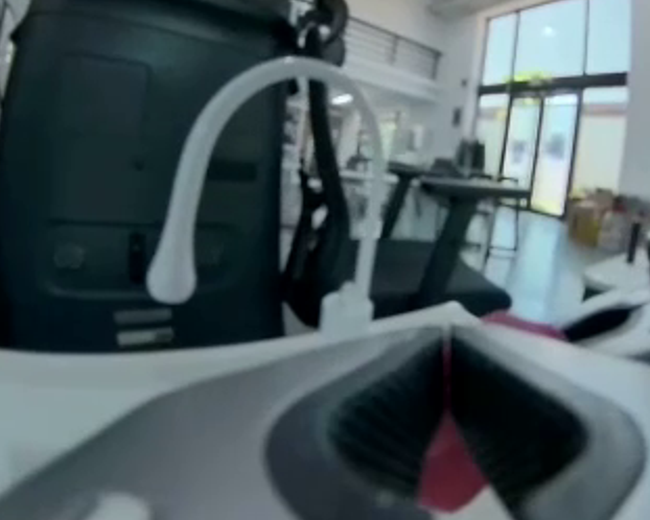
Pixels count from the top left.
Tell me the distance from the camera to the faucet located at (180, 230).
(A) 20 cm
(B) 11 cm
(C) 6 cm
(A) 20 cm
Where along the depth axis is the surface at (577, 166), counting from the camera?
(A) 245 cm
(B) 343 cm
(B) 343 cm
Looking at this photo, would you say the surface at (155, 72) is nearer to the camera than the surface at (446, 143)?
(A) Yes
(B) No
(A) Yes
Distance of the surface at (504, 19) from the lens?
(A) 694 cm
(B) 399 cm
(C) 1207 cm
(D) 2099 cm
(B) 399 cm
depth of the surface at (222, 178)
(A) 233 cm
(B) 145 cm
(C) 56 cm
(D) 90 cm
(C) 56 cm
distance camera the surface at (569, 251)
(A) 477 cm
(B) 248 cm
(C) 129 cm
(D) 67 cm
(B) 248 cm
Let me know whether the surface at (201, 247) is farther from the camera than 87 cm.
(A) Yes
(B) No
(B) No
